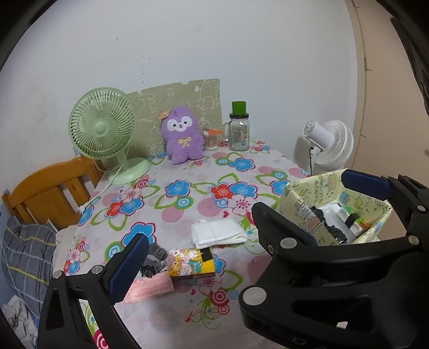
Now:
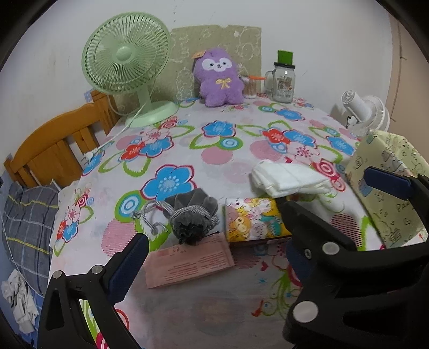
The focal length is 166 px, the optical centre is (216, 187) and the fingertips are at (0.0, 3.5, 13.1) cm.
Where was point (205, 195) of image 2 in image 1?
[158, 247]
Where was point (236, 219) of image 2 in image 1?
[173, 262]
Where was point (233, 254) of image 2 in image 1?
[173, 283]
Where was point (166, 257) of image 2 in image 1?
[136, 284]
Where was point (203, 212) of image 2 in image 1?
[154, 258]
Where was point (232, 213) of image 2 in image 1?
[171, 259]
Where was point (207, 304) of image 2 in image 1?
[158, 312]
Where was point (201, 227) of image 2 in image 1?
[153, 267]
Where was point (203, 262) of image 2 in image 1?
[156, 287]
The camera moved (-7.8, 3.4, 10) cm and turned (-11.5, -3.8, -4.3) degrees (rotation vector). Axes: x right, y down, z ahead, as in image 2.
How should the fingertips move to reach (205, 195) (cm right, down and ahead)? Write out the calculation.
Match in image 1: (158, 247)
Lens distortion: too large to triangulate
Estimated depth ≈ 18.4 cm
Right of the camera = (x - centre x) × depth / focal length = (205 - 216) × 18.4 / 166 = -1.2 cm
Down from the camera = (y - centre y) × depth / focal length = (195 - 187) × 18.4 / 166 = 0.9 cm
Offset = (right, down, depth) - fingertips = (-1.2, 0.9, 18.4) - (0.0, 3.5, 13.1) = (-1.2, -2.6, 5.3) cm
Between the fingers? no
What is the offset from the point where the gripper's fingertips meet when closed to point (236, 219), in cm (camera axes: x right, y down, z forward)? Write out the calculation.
Match in image 1: (173, 262)
Lens distortion: too large to triangulate
Estimated depth ≈ 15.9 cm
Right of the camera = (x - centre x) × depth / focal length = (236 - 216) × 15.9 / 166 = 1.9 cm
Down from the camera = (y - centre y) × depth / focal length = (219 - 187) × 15.9 / 166 = 3.1 cm
Offset = (right, down, depth) - fingertips = (1.9, 3.1, 15.9) - (0.0, 3.5, 13.1) = (1.9, -0.4, 2.8) cm
Between the fingers? no
